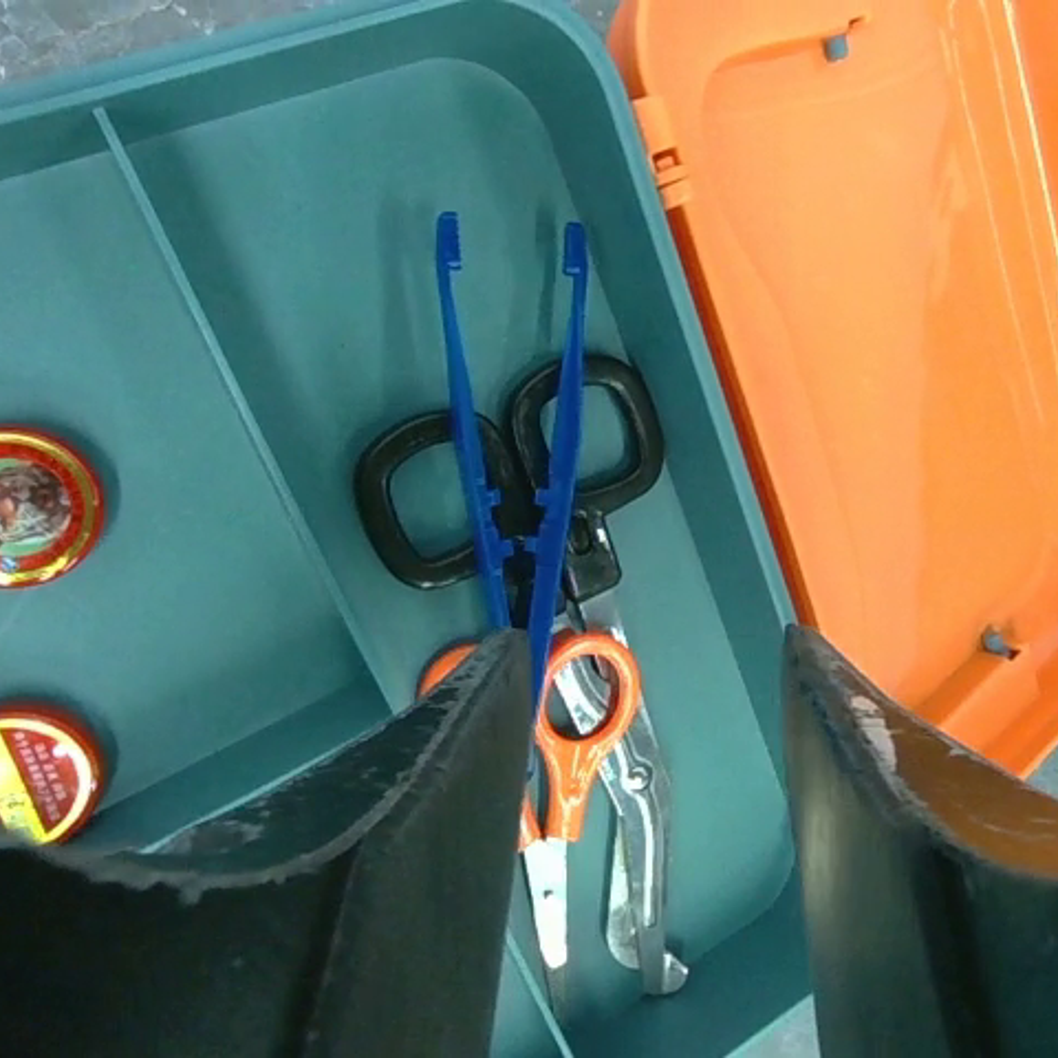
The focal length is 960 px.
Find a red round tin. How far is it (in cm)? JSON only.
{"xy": [9, 494], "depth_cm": 14.9}
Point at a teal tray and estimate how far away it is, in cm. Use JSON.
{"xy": [102, 254], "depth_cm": 15.5}
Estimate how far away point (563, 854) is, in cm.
20.5
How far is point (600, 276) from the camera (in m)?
0.191
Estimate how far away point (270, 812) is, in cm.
8.0
